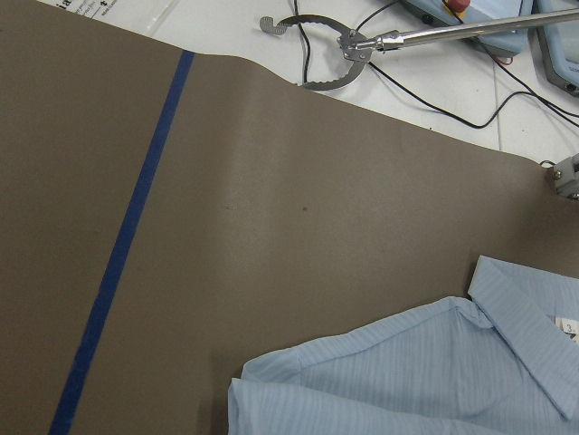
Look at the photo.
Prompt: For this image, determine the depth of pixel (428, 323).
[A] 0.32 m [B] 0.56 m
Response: A

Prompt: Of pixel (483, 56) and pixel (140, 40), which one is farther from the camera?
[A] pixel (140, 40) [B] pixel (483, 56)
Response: B

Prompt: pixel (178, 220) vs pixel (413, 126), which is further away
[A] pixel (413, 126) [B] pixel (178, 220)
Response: A

